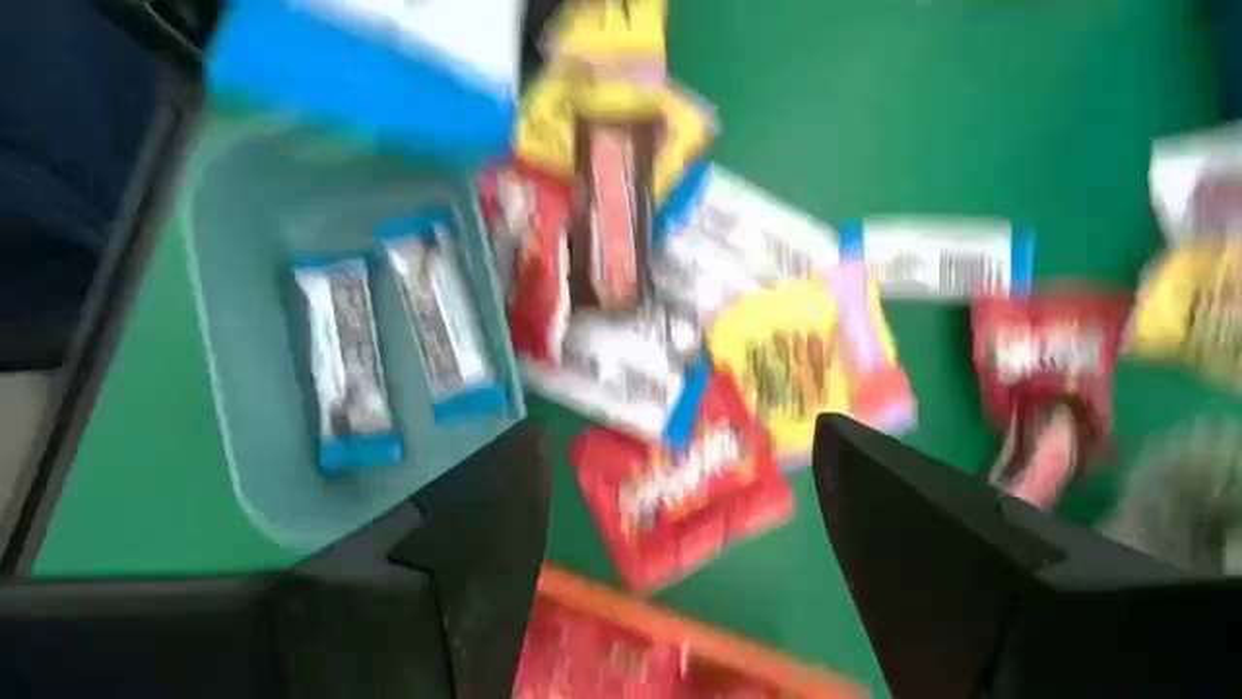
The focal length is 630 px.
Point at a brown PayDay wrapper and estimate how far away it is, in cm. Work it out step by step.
Pixel: (614, 138)
Opposite edges: (607, 311), (617, 115)
Span in pixels = sqrt((617 - 607)^2 + (311 - 115)^2) = 196 px
Actual span ≈ 9.0 cm
Distance = focal length * actual span / span in pixels = 630 * 9.0 / 196 = 28.9 cm
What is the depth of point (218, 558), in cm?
27.2
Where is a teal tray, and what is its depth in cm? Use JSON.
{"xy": [292, 193], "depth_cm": 26.5}
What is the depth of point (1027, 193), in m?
0.308
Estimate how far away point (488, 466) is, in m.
0.085
